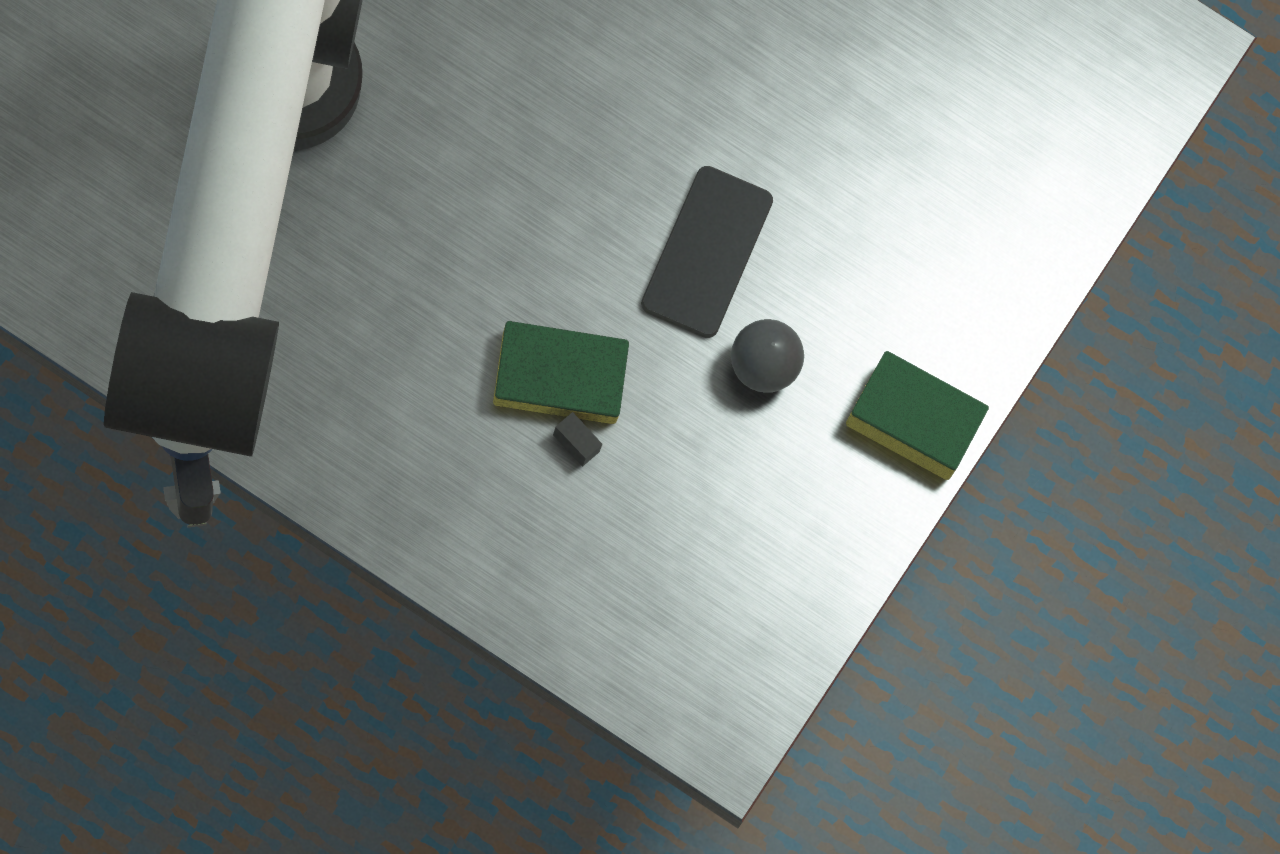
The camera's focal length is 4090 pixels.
- proximity winner pixel [237, 184] vs pixel [761, 196]: pixel [237, 184]
- estimated depth of the phone near [707, 252]: 3.76 metres
- camera range to the ball near [767, 355]: 3.68 metres
- less depth (pixel [567, 367] vs pixel [175, 385]): pixel [175, 385]
- pixel [569, 210] observed depth: 3.76 metres
- distance camera to the sponge near [917, 415]: 3.71 metres
- pixel [1188, 91] camera depth: 3.88 metres
- pixel [235, 466] camera distance: 3.65 metres
